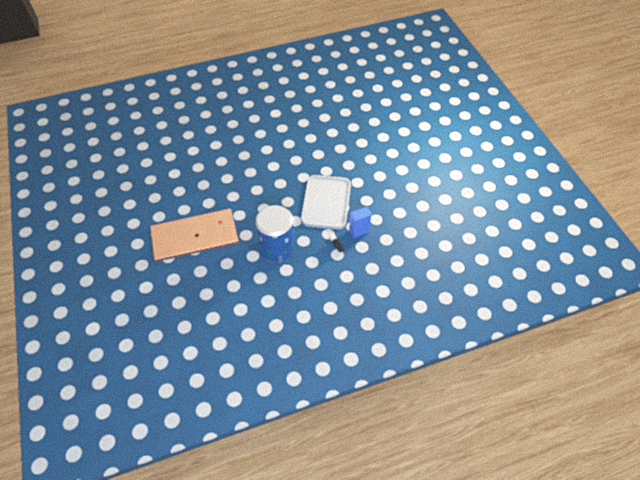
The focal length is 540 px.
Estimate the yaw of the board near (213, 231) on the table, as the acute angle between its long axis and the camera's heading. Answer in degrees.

75

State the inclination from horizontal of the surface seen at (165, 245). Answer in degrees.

0

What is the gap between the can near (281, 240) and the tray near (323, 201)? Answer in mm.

47

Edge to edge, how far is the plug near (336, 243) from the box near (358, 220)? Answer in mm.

34

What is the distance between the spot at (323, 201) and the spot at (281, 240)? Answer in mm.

199

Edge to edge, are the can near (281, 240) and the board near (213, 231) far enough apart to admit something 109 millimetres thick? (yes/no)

No

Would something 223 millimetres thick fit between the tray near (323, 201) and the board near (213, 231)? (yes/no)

No

